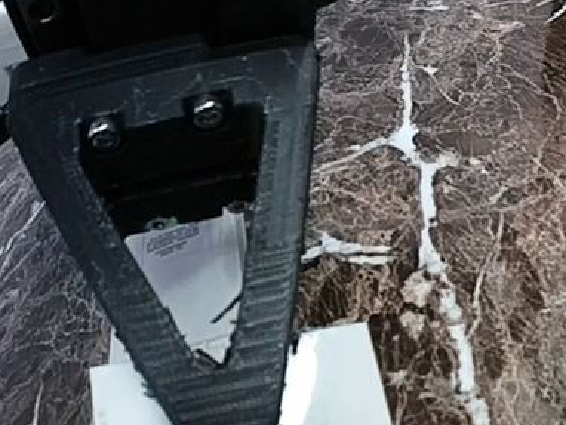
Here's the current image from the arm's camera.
If I'm looking through this camera, how far away is the spot at (544,216)? Answer: 6.8 inches.
Checking: how far is the spot at (556,336) from my camera right now? Answer: 5.6 inches.
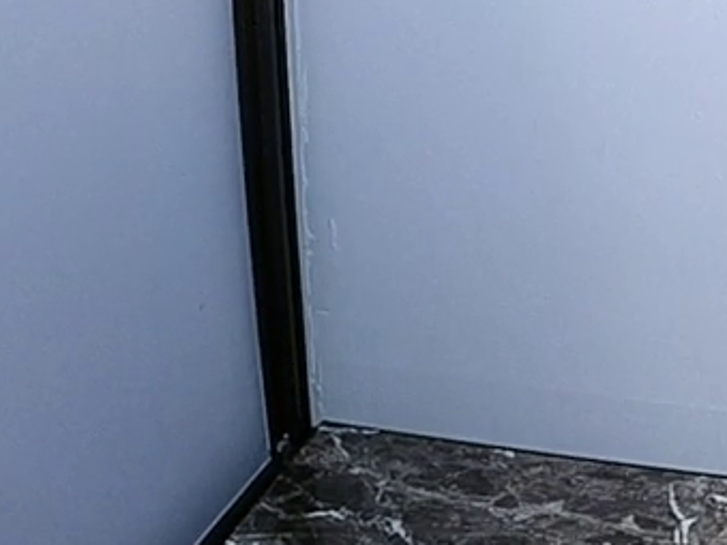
If I'm looking through this camera, how far away is the spot at (457,528)? Answer: 17.9 inches.
Checking: how far is the spot at (417,445) from my camera right now? Answer: 22.0 inches.
